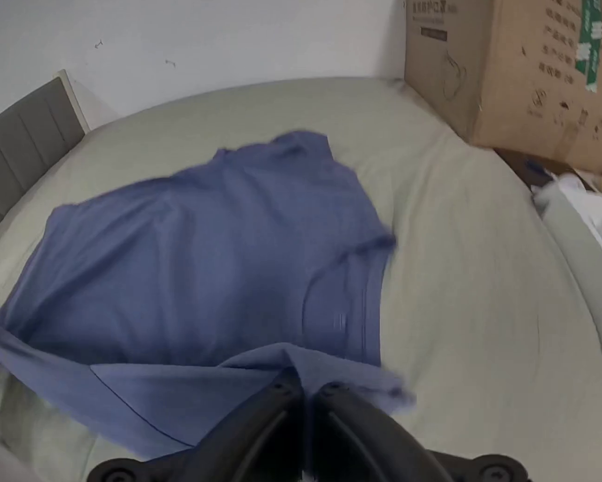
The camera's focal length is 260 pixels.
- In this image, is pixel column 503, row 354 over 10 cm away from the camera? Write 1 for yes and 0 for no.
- 1
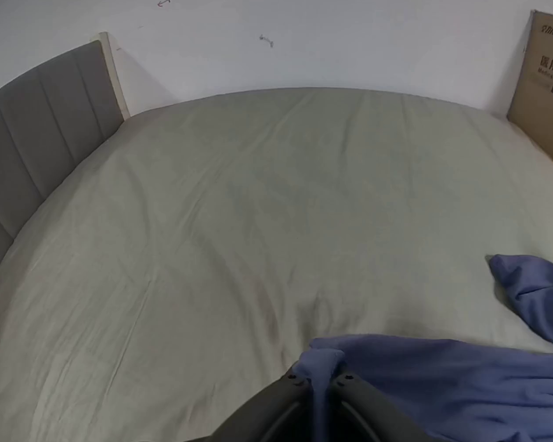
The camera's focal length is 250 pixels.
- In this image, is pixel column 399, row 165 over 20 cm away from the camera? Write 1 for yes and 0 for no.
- 1
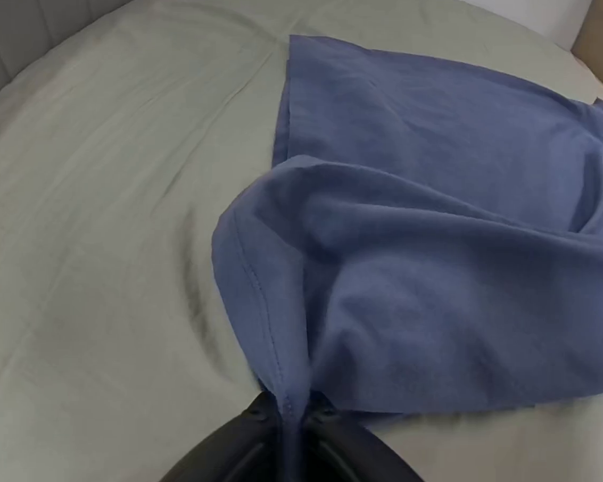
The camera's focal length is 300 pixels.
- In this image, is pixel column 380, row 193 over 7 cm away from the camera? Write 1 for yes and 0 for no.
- 1
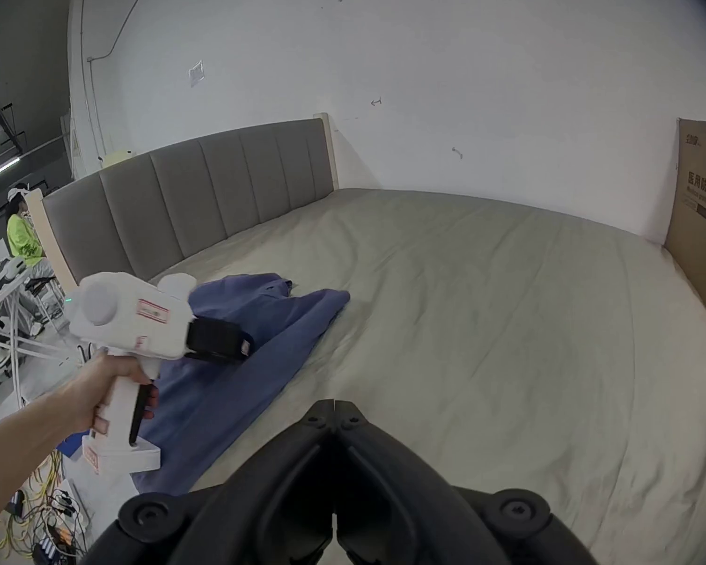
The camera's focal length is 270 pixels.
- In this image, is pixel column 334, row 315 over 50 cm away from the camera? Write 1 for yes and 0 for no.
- 0
